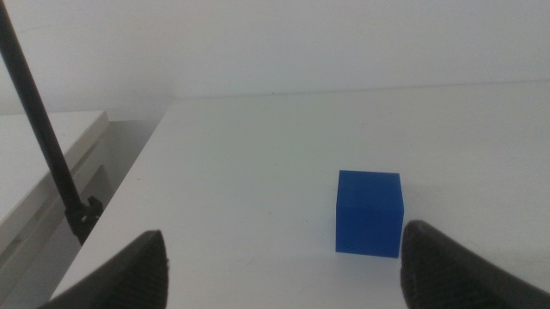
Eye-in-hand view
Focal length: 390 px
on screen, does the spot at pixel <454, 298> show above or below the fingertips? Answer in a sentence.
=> In the picture, the spot at pixel <454, 298> is below the fingertips.
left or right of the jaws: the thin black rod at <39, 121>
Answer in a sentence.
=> With respect to the fingers, the thin black rod at <39, 121> is located on the left.
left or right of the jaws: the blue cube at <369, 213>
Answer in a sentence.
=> With respect to the fingers, the blue cube at <369, 213> is located on the right.
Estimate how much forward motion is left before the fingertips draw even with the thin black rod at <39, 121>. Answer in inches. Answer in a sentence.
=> In the gripper's forward direction, the gap from the tips to the thin black rod at <39, 121> measures 11.6in.
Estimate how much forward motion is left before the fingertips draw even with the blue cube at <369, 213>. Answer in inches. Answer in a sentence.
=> Along the tool axis, the blue cube at <369, 213> sits beyond the tool tip by 6.5in.
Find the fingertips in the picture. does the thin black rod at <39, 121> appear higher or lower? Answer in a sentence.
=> In the picture, the thin black rod at <39, 121> appears higher than the fingertips.
